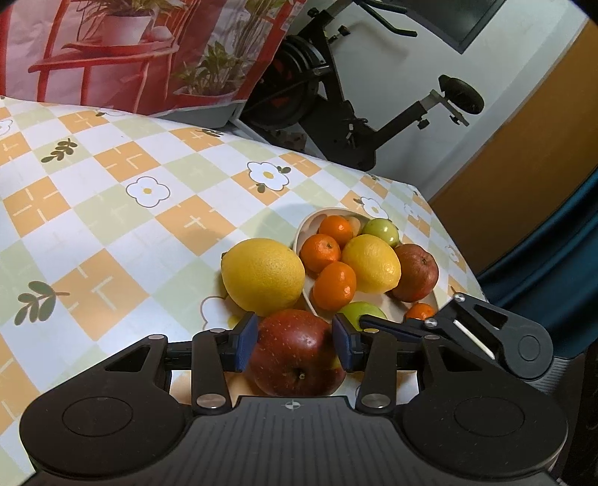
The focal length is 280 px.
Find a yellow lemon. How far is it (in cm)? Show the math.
Pixel: (372, 258)
Edges: (357, 236), (387, 291)
Apparent size = √((387 − 357)² + (291 − 236)²) = 63 px
Real size ≈ 6.0 cm
Depth = focal length × real size ÷ apparent size = 280 × 6.0 ÷ 63 = 26.7 cm
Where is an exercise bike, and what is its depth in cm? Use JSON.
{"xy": [285, 98], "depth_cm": 115.7}
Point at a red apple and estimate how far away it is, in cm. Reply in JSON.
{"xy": [418, 280], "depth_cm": 27.6}
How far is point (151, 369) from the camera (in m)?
0.072
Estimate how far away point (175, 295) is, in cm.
19.2
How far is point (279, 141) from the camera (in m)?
1.334
